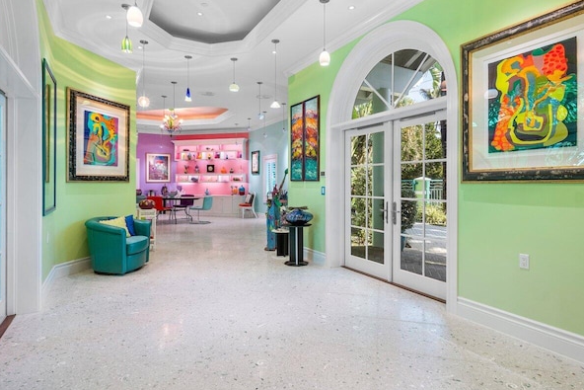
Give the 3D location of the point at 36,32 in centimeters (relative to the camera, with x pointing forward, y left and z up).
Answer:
(336, 241, 154)

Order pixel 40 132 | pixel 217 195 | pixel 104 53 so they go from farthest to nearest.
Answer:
pixel 217 195 → pixel 104 53 → pixel 40 132

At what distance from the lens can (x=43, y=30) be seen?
385 cm

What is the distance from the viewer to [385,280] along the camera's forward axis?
469 centimetres

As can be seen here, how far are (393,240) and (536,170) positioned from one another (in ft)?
6.65

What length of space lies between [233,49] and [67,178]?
314 cm

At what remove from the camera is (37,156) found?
3520 mm

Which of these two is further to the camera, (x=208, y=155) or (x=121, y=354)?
(x=208, y=155)

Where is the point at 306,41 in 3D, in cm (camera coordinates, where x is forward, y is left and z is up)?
(521, -21, 223)

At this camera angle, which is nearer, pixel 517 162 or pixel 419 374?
pixel 419 374

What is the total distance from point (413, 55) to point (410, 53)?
0.19ft

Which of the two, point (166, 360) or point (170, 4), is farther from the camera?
point (170, 4)

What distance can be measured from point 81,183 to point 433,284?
5.03m

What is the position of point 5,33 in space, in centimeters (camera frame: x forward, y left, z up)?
(320, 258, 145)

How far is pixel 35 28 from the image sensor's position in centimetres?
333

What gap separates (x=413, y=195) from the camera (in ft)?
14.2

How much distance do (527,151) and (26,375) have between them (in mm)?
4041

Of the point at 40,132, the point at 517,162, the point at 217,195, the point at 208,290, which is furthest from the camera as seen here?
the point at 217,195

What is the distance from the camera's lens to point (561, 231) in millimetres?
2712

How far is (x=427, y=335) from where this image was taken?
10.0ft

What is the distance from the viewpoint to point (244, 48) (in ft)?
18.5

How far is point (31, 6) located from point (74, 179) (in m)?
2.52

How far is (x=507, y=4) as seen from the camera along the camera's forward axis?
9.95ft
